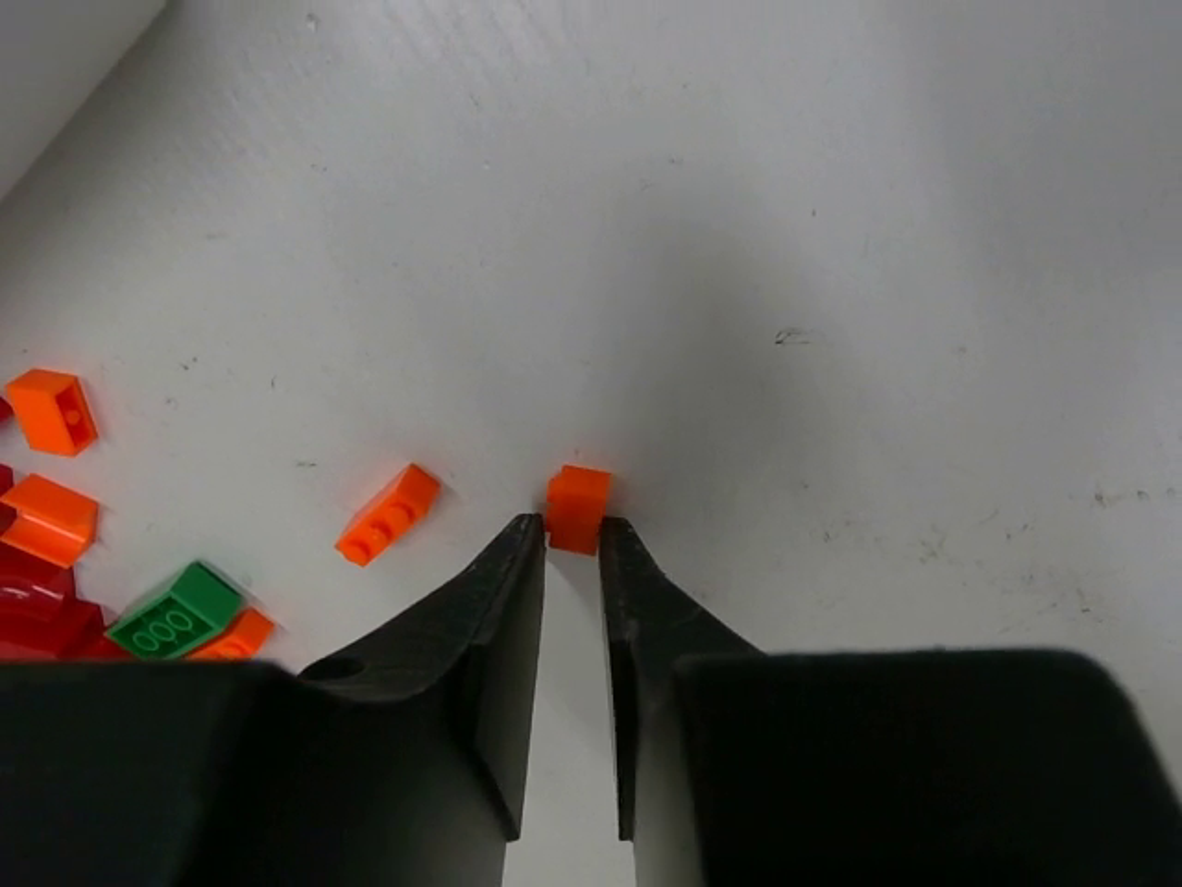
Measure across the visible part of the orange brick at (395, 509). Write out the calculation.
Actual size ≈ 2.4 cm
Endpoints: (347, 558), (429, 476)
Apparent size = √((429 − 347)² + (558 − 476)²) = 116 px
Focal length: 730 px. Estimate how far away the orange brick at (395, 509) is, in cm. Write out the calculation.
Depth = focal length × actual size ÷ apparent size = 730 × 2.4 ÷ 116 = 15.1 cm
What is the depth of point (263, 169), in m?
0.115
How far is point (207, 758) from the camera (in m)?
0.032
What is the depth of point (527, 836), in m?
0.229
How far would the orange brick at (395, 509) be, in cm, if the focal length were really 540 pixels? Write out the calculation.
Depth = focal length × actual size ÷ apparent size = 540 × 2.4 ÷ 116 = 11.2 cm
